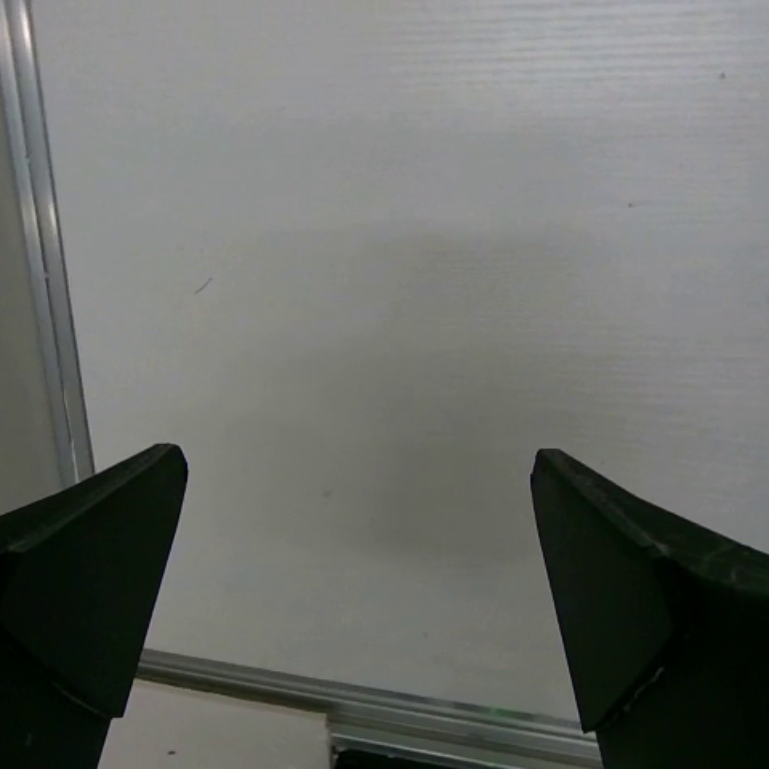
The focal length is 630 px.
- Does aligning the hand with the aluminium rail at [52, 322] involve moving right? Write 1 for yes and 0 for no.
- 0
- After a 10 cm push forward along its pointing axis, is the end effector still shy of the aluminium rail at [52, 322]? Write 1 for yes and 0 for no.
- 1
